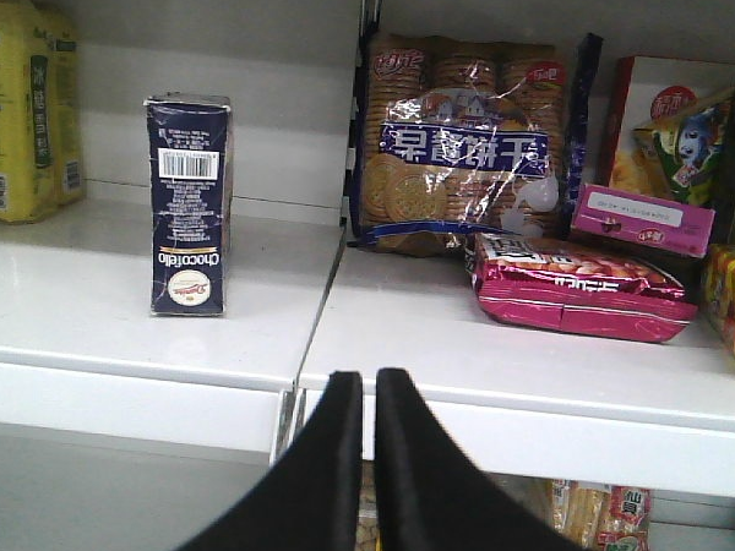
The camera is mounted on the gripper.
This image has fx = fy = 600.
Distance of point (698, 224) from the lens?
a: 23.9 inches b: 15.8 inches
-> b
what is distance of point (44, 70) to the camera
a: 20.0 inches b: 43.9 inches c: 29.6 inches d: 65.2 inches
-> a
Point (158, 164) — depth?
a: 1.7 inches b: 3.3 inches c: 6.5 inches d: 12.7 inches
-> d
Given point (143, 414) and point (339, 265), return the one farther from the camera.
a: point (143, 414) b: point (339, 265)
-> b
